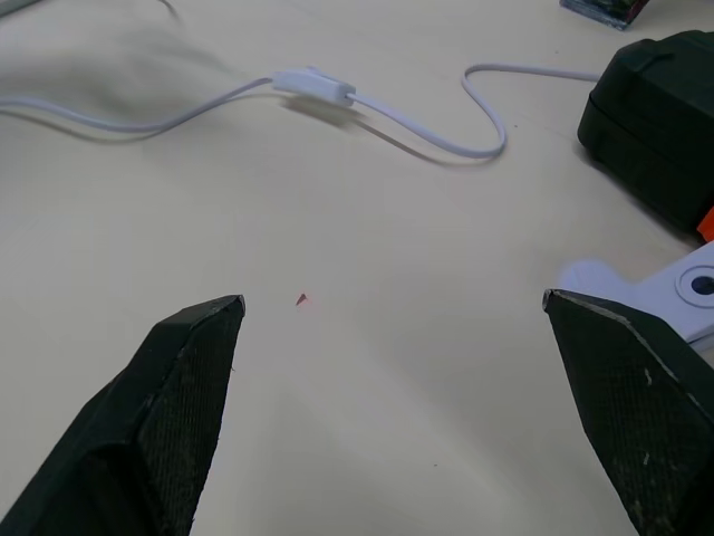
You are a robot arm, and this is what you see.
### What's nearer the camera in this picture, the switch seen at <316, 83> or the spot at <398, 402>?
The spot at <398, 402> is in front.

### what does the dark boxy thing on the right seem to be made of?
looks like hard plastic

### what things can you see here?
a white cord with an inline switch, a black case, a white plastic-looking part, a tiny red scrap and gripper fingers

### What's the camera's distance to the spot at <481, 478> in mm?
Close to 142 millimetres.

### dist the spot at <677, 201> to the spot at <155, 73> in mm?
353 millimetres

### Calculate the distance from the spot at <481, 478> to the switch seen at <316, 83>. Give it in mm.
Roughly 244 millimetres.

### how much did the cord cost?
can't tell from the photo

